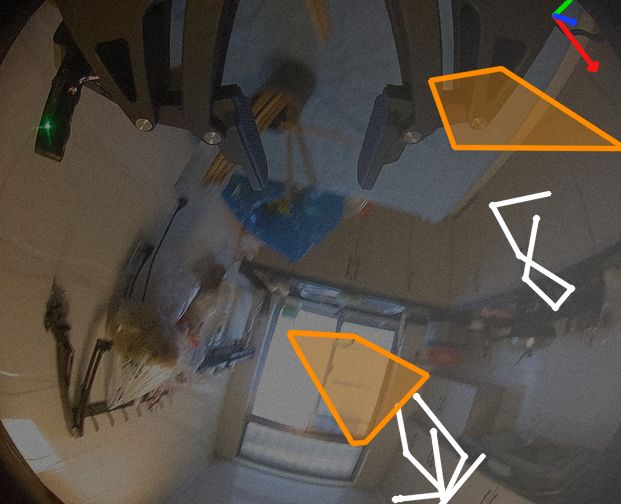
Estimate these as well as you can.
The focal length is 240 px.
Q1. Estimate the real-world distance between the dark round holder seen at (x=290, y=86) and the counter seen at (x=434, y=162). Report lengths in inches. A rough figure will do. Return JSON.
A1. {"estimate_in": 12}

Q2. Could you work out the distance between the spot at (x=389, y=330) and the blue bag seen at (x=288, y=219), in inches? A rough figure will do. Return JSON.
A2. {"estimate_in": 63}

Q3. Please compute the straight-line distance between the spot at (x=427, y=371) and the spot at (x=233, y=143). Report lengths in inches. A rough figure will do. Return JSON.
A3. {"estimate_in": 89}

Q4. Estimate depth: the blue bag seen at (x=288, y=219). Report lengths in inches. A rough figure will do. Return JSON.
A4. {"estimate_in": 35}

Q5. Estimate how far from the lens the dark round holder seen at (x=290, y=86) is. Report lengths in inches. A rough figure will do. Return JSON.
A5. {"estimate_in": 11}

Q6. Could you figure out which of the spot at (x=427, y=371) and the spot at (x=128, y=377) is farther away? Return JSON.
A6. {"estimate": "spot at (x=427, y=371)"}

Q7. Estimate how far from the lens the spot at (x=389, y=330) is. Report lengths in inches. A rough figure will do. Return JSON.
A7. {"estimate_in": 78}

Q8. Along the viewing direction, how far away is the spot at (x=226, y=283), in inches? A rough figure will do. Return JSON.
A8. {"estimate_in": 43}

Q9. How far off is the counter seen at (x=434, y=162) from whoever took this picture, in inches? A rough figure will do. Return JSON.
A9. {"estimate_in": 16}

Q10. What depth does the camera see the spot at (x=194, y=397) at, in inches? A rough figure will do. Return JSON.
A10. {"estimate_in": 43}

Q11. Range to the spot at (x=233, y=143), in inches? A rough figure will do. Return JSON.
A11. {"estimate_in": 3}

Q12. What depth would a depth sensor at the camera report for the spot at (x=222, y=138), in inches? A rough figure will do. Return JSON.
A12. {"estimate_in": 3}

